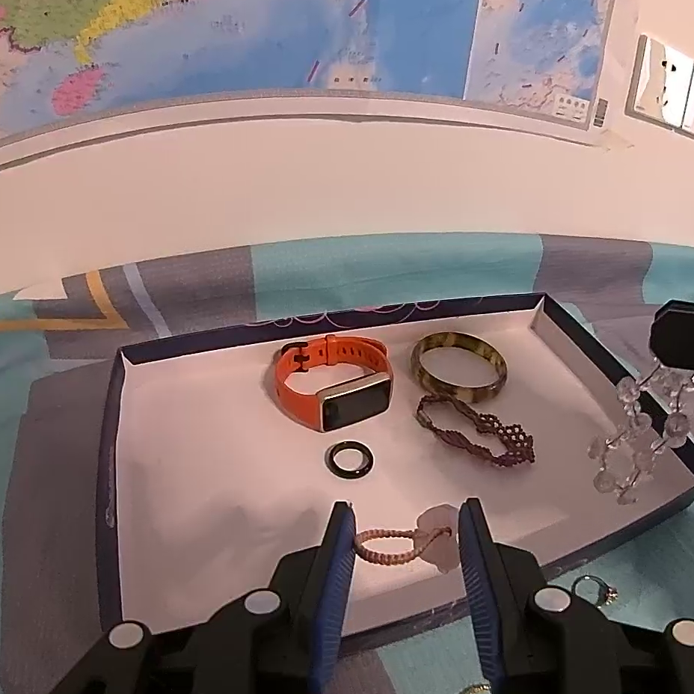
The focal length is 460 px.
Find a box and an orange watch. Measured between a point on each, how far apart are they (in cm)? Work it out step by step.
Box: at (212, 486), depth ≈ 20.5 cm
Orange watch: at (341, 404), depth ≈ 23.4 cm
Difference in the image plane ≈ 7.1 cm
Depth difference = 23.4 - 20.5 = 2.9 cm
Total distance = √(difference in the image plane² + depth difference²) = √(7.1² + 2.9²) = 7.7 cm
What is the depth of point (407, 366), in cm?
29.0
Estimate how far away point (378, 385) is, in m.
0.241
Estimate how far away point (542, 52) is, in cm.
28.5
